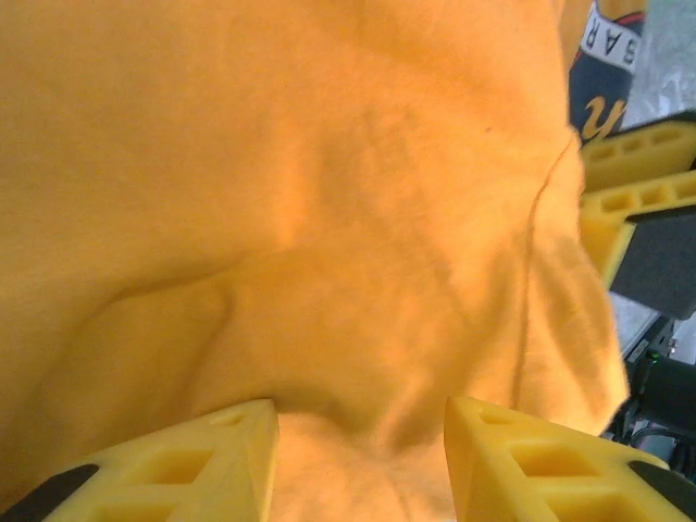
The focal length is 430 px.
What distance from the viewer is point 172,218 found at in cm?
9.3

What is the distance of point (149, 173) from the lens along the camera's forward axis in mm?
91

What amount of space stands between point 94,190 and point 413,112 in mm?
76

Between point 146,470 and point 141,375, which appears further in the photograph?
point 141,375

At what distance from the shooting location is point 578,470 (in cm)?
6.6

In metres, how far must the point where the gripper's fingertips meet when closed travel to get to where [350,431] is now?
0.011

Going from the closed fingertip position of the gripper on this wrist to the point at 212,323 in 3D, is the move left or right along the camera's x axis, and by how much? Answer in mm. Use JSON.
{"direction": "left", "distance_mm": 33}

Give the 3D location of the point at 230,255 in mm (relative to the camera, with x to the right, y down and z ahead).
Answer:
(-28, -2, 98)

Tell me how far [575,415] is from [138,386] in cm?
12.0

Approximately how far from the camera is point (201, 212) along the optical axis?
0.094 m

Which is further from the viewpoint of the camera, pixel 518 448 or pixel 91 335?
pixel 91 335

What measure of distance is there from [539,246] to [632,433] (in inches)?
15.94

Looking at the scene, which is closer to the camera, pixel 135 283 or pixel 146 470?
pixel 146 470

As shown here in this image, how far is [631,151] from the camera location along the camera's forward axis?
0.185 m

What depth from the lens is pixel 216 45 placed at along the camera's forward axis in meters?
0.092

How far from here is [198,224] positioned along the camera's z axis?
9.4 cm

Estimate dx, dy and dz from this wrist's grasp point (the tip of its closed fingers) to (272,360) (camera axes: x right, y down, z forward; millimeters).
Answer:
(-19, -13, 2)

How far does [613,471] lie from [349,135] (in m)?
0.084

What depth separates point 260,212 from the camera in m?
0.098

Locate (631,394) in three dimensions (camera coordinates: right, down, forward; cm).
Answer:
(25.7, 12.2, 39.0)

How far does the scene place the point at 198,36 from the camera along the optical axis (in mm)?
90

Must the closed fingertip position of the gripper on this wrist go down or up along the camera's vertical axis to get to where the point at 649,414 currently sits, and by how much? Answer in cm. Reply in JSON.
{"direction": "down", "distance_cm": 10.5}

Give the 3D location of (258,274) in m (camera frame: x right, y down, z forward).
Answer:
(-0.022, 0.003, 0.100)

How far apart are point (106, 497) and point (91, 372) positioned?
0.039 metres

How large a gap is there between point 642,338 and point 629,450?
1.399ft
